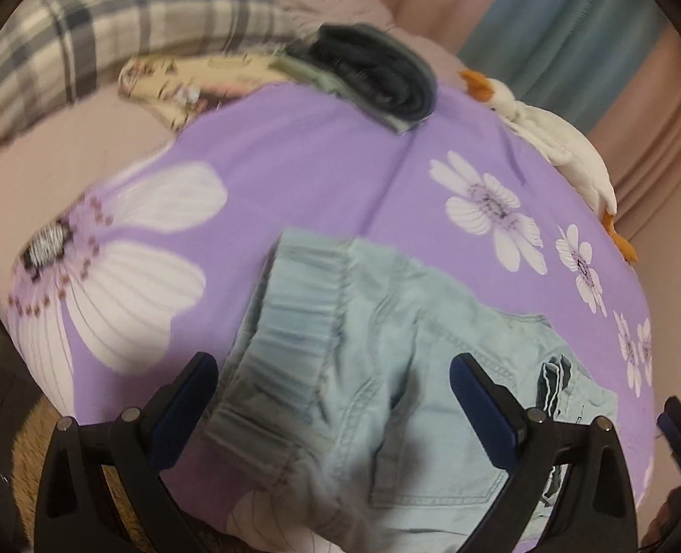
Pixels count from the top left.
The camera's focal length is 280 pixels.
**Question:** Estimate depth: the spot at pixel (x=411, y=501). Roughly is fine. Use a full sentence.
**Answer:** The range from the camera to the spot at pixel (x=411, y=501) is 103 millimetres.

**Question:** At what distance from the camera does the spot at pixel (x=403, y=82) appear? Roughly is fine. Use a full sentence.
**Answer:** The z-distance from the camera to the spot at pixel (x=403, y=82) is 313 millimetres.

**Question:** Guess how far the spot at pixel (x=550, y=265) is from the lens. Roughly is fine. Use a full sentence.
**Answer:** The distance from the camera to the spot at pixel (x=550, y=265) comes out to 349 millimetres.

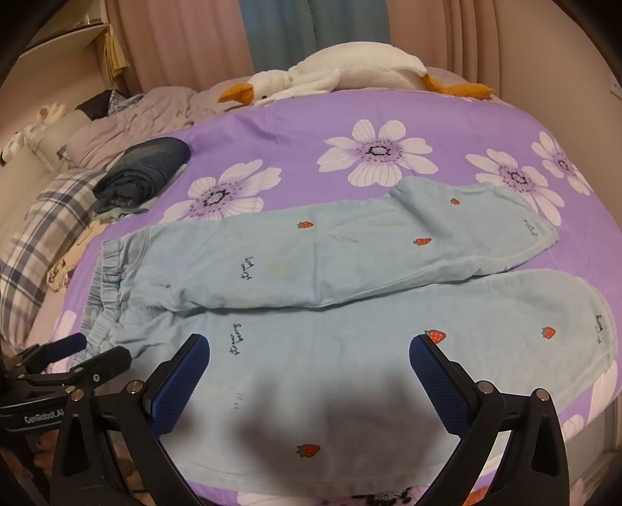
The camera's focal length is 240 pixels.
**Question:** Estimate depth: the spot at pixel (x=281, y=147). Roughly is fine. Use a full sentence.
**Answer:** The range from the camera to the spot at pixel (x=281, y=147) is 478 millimetres.

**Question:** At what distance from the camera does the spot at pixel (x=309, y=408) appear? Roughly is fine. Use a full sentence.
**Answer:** The z-distance from the camera to the spot at pixel (x=309, y=408) is 170 millimetres.

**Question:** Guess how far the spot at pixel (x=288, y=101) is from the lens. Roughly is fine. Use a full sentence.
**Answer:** The distance from the camera to the spot at pixel (x=288, y=101) comes out to 530 millimetres.

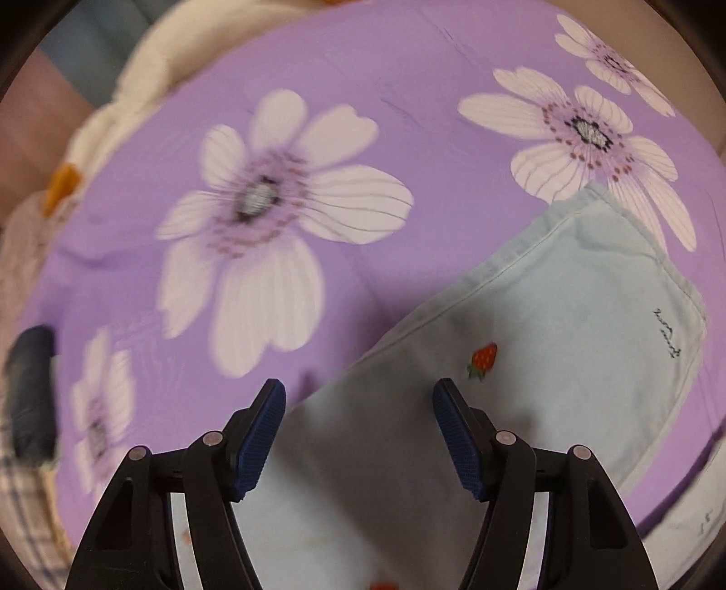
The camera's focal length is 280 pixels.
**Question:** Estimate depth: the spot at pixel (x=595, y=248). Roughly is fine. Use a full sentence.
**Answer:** The range from the camera to the spot at pixel (x=595, y=248) is 130 millimetres.

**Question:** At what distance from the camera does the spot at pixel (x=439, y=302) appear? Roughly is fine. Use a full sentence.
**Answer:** The z-distance from the camera to the spot at pixel (x=439, y=302) is 147 millimetres.

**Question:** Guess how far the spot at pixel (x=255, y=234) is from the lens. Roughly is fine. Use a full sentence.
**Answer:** The distance from the camera to the spot at pixel (x=255, y=234) comes out to 197 millimetres.

